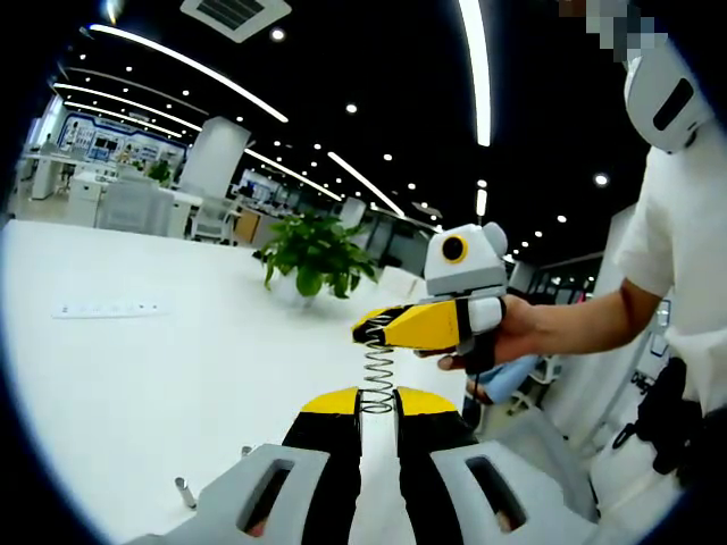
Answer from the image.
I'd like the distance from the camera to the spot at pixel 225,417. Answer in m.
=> 0.24 meters
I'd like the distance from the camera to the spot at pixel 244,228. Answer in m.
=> 4.24 meters
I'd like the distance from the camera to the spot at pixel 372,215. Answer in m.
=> 5.43 meters
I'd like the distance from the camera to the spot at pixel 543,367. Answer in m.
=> 1.80 meters
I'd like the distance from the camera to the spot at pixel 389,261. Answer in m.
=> 5.47 meters
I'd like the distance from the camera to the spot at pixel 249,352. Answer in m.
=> 0.40 meters
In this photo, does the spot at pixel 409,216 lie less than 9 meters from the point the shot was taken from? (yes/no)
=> Yes
